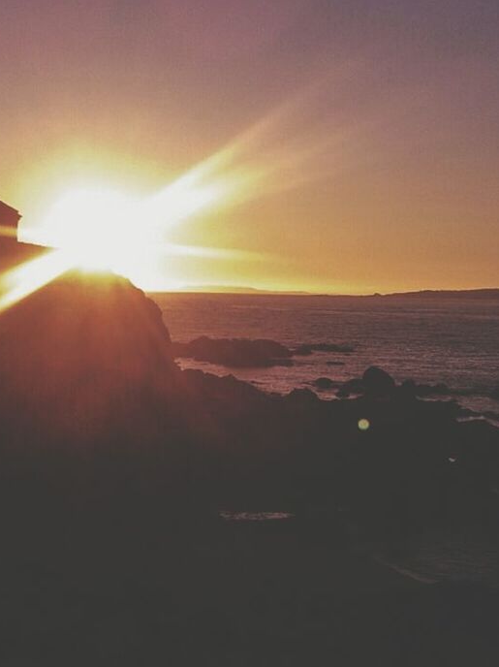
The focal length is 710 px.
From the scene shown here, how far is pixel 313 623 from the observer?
13.5 metres

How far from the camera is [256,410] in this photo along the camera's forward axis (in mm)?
34533

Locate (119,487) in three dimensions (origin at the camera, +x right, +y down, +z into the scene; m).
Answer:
(-4.10, 4.87, 21.70)

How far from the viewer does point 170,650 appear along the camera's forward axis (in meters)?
11.9

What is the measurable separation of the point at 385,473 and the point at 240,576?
12041 mm

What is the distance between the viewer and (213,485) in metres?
24.6

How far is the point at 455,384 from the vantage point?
60836 millimetres

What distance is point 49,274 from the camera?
1035 inches

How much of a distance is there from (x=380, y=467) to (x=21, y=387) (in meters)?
13.9

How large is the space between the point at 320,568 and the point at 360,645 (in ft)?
14.3

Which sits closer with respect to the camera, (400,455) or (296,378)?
(400,455)

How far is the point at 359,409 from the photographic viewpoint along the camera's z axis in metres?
39.9

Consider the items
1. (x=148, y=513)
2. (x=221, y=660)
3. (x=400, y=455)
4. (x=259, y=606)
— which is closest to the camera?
(x=221, y=660)

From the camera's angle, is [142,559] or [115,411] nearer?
[142,559]

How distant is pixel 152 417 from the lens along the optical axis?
86.9ft

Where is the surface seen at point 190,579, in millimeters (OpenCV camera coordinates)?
(-1338, 5566, 15505)

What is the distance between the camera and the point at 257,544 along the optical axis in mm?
18537

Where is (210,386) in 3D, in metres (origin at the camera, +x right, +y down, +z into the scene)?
(-2.26, 3.09, 40.27)

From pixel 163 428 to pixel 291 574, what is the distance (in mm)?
11343

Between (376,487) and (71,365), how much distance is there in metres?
11.8

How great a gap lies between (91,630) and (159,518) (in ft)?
25.5

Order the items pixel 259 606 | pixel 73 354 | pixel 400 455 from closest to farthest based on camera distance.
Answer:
pixel 259 606 → pixel 73 354 → pixel 400 455

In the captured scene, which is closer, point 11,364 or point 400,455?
point 11,364
